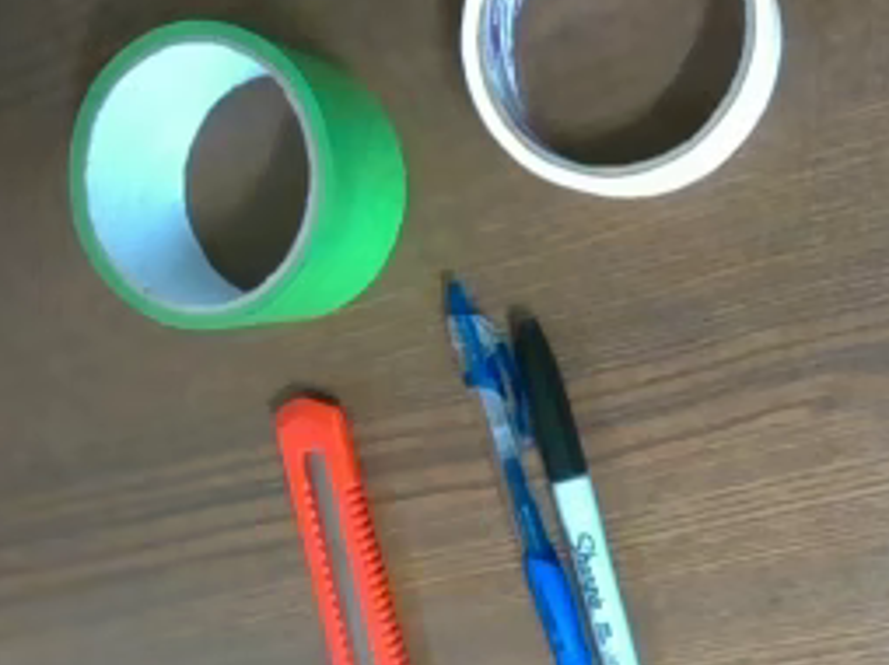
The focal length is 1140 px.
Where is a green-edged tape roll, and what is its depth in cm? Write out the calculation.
Position in the image: (176, 71)
Endpoints: (71, 175), (404, 175)
Size in pixels = 404 - 71 = 333 px
Physical size ≈ 10.0 cm
Depth = focal length × physical size / size in pixels = 1140 × 10.0 / 333 = 34.2 cm
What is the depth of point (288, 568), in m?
0.40
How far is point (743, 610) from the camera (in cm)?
35.4
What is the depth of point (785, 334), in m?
0.34
